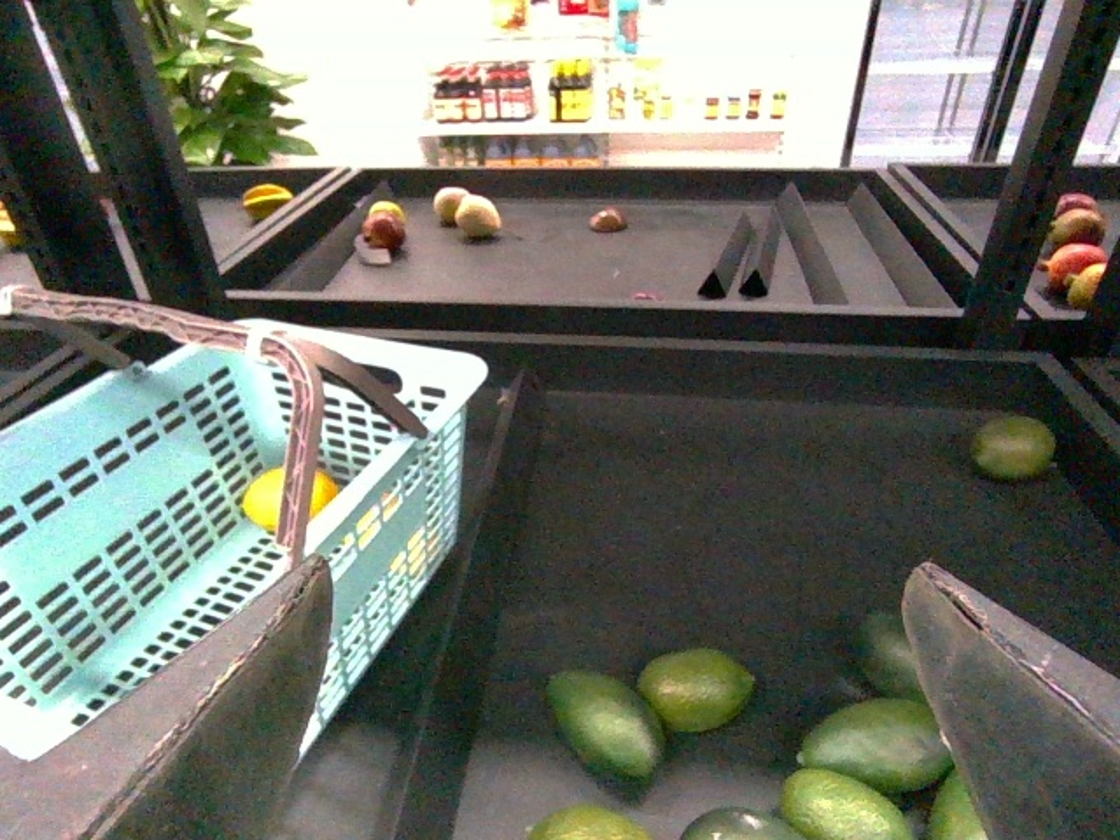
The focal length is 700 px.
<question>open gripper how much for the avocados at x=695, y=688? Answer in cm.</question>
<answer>I'd estimate 6.9 cm.</answer>
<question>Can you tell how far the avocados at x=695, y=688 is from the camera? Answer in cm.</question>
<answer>The avocados at x=695, y=688 sits about 50.6 cm away.</answer>
